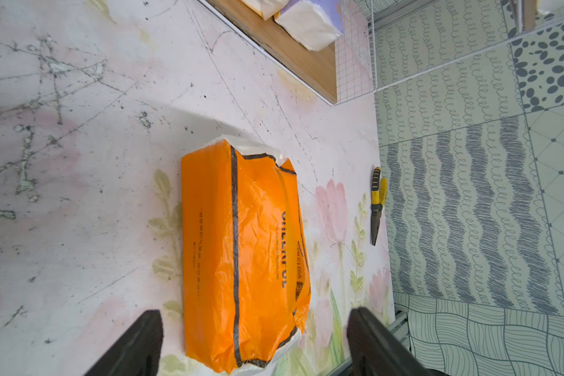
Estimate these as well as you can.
(1) What's the approach-axis offset to the orange pack @ (246, 267) from the fingertips, in metres? A rough figure will do. Answer in JSON.
Solution: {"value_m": 0.08}
(2) Does the hand's line of travel pass the orange pack @ (246, 267) at a distance of 0.02 m or less? Answer in JSON.
Solution: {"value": false}
